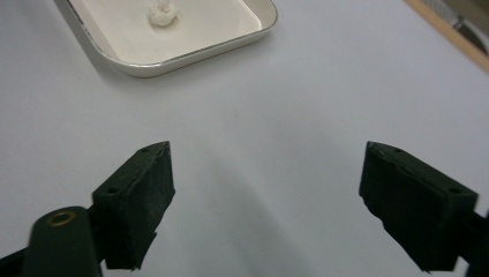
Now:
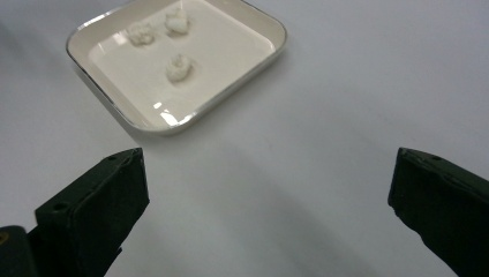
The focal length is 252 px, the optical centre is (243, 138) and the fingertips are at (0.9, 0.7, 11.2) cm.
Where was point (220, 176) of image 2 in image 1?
[181, 130]
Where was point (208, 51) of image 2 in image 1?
[197, 8]
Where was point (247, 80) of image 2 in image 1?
[229, 46]
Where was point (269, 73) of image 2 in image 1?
[251, 48]
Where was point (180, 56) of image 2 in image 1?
[168, 2]
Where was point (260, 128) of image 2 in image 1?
[229, 97]
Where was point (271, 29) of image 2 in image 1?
[263, 8]
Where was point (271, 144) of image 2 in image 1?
[237, 115]
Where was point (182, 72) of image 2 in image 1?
[166, 18]
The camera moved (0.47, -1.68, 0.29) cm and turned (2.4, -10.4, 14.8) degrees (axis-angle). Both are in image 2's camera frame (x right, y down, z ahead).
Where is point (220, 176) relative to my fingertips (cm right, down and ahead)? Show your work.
Match in image 1: (181, 130)
Lens distortion: small
With the camera's turn undone = (181, 130) rotated by (-2.4, 10.4, -14.8) degrees = (229, 150)
Disparity in y = 150 - 176 = -26 px
Pixels from centre = 150 - 138 = 12 px
Depth = (focal length * move down - pixels from centre * move ahead) / disparity = (252 * (-1.68) - 12 * 0.29) / (-26) = (-423.36 - 3.48) / (-26) = -426.84 / (-26) = 16.4 cm
Right of the camera = (x - centre x) * depth / focal length = (220 - 243) * 16.4 / 252 = -1.5 cm
Down from the camera = (y - centre y) * depth / focal length = (176 - 138) * 16.4 / 252 = 2.5 cm
Offset = (right, down, depth) - fingertips = (-1.5, 2.5, 16.4) - (0.9, 0.7, 11.2) = (-2.4, 1.8, 5.2) cm
Is that point where the fingertips would close? no
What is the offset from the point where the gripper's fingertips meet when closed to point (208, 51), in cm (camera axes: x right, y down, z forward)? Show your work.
Match in image 1: (197, 8)
Lens distortion: small
With the camera's turn undone = (197, 8) rotated by (-2.4, 10.4, -14.8) degrees = (214, 34)
Disparity in y = 34 - 51 = -17 px
Pixels from centre = 34 - 138 = -104 px
Depth = (focal length * move down - pixels from centre * move ahead) / disparity = (252 * (-1.68) - (-104) * 0.29) / (-17) = (-423.36 - (-30.16)) / (-17) = -393.2 / (-17) = 23.1 cm
Right of the camera = (x - centre x) * depth / focal length = (208 - 243) * 23.1 / 252 = -3.2 cm
Down from the camera = (y - centre y) * depth / focal length = (51 - 138) * 23.1 / 252 = -8.0 cm
Offset = (right, down, depth) - fingertips = (-3.2, -8.0, 23.1) - (0.9, 0.7, 11.2) = (-4.1, -8.7, 11.9) cm
Is that point where the fingertips would close? no
